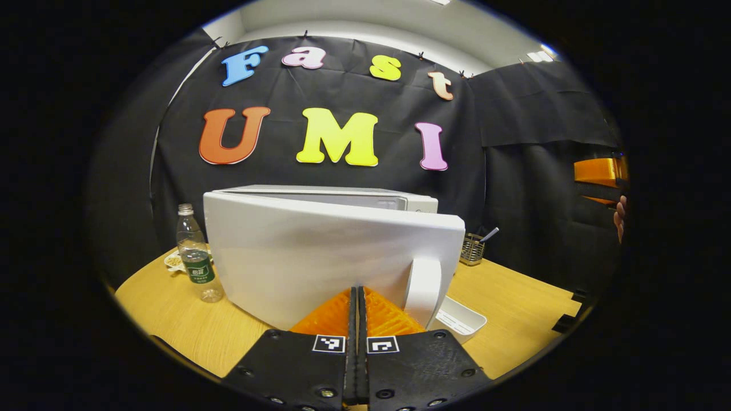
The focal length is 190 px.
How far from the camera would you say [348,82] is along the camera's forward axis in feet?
2.181

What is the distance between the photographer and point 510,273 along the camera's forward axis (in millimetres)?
395

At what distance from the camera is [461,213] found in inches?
33.62

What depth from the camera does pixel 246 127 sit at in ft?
1.787

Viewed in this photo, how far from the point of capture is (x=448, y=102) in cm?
80.3

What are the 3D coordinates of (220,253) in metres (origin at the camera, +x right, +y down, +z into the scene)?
(-0.189, 0.070, 0.180)

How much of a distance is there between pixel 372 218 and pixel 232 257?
184 mm

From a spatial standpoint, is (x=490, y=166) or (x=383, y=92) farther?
(x=490, y=166)

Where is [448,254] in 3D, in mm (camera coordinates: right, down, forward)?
(65, 41, 126)

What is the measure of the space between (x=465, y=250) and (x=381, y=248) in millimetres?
496

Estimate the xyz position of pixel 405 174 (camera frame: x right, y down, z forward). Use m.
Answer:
(0.182, -0.161, 0.770)

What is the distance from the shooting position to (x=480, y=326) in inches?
7.11

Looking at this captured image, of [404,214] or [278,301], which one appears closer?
[404,214]

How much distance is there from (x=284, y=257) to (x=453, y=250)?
0.476ft

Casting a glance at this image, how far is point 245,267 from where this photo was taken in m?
0.171

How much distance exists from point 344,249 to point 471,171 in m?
0.975

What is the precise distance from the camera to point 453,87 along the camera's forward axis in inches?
31.66

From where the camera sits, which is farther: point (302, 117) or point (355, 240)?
point (302, 117)

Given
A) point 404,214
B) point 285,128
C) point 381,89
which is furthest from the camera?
point 381,89

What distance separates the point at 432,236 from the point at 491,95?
129.2cm

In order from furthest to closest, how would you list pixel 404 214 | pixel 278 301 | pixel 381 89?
pixel 381 89, pixel 278 301, pixel 404 214

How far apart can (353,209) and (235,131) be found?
2.340ft

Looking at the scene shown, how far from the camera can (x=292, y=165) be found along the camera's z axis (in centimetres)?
63.7
